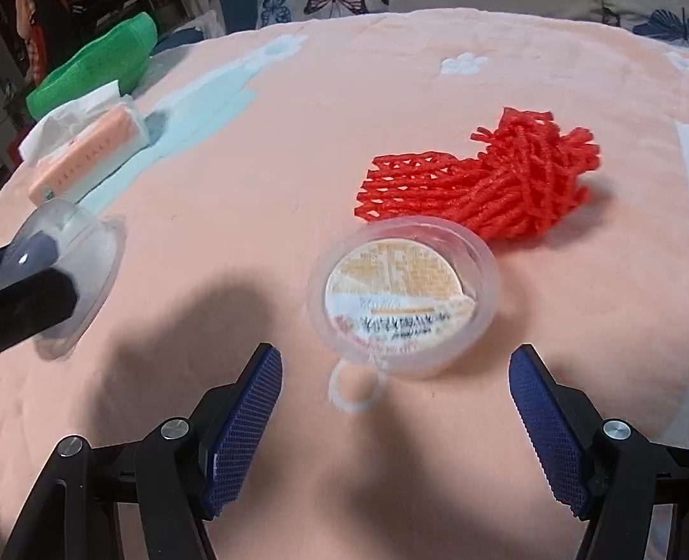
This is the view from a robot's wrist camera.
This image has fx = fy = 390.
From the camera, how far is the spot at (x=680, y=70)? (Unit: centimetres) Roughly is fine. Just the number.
21
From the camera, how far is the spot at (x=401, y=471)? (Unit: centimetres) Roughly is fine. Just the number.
13
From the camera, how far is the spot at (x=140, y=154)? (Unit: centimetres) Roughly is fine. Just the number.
37
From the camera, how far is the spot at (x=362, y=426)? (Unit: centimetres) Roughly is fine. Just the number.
15
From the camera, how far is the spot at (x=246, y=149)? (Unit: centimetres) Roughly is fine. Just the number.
30
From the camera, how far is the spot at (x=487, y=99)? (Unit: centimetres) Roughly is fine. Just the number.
25
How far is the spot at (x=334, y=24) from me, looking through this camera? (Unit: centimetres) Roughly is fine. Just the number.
43
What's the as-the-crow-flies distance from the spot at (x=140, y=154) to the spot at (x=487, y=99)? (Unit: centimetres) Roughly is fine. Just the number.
35
